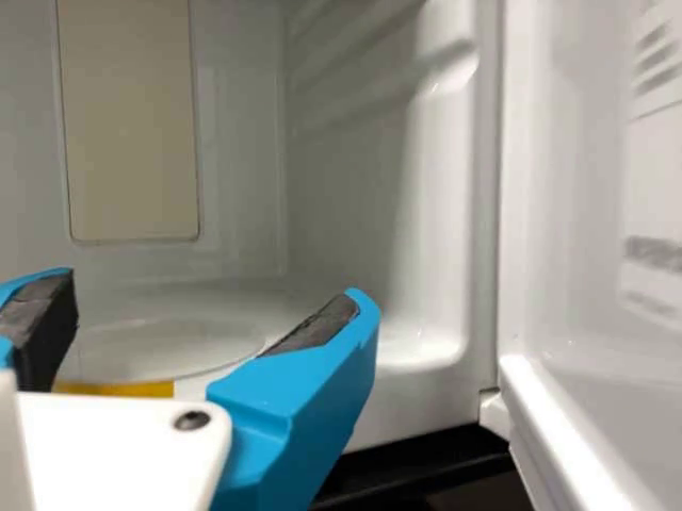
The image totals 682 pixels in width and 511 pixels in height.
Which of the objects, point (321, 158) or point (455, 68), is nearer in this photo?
point (455, 68)

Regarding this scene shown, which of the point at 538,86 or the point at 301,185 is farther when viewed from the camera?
the point at 301,185

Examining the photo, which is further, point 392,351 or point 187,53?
point 187,53

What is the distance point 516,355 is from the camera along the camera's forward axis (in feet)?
0.58

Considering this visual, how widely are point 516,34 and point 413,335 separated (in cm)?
14.0

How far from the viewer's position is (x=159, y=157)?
40.5cm

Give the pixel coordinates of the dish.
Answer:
[171,346]

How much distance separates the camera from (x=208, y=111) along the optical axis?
41.5 cm

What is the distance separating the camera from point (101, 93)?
1.263ft

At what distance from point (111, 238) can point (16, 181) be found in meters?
0.08

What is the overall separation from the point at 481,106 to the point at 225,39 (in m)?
0.28

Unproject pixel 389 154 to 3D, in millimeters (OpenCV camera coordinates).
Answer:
(28, -57, 277)

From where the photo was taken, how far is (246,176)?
433 mm

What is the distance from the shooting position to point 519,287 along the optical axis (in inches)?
7.02

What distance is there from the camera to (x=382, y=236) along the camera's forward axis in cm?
28.8

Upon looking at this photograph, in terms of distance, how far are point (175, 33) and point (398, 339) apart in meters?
0.32

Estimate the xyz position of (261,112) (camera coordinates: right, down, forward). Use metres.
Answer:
(-0.071, -0.127, 0.432)

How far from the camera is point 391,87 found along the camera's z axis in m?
0.27
